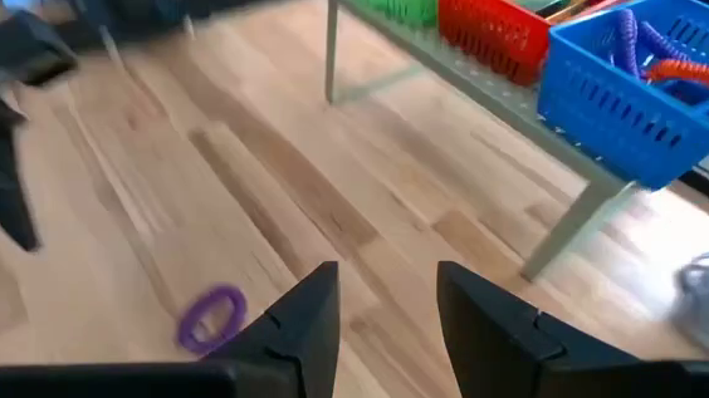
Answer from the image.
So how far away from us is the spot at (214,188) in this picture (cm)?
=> Around 40.0 cm.
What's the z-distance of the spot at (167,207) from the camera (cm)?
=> Around 38.2 cm.
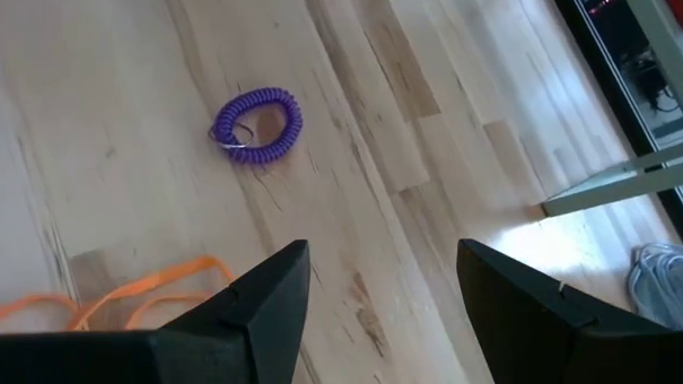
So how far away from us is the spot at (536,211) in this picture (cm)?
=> Around 32.3 cm.
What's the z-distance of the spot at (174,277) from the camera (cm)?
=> Around 17.5 cm.
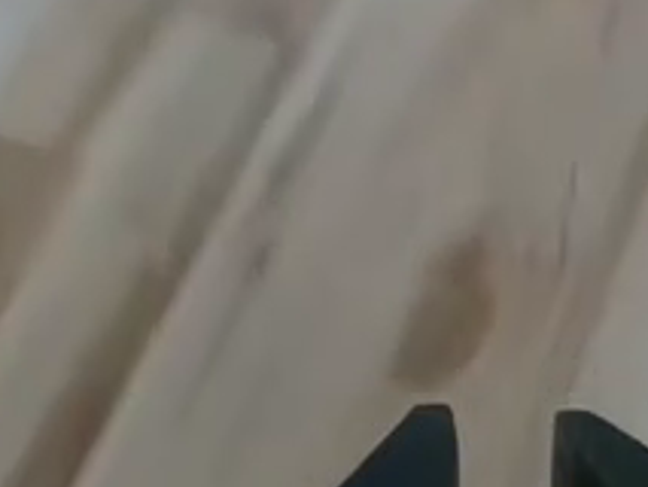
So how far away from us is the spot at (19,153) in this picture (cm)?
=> Around 27.5 cm.
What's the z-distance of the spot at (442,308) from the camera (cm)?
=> Around 21.4 cm.
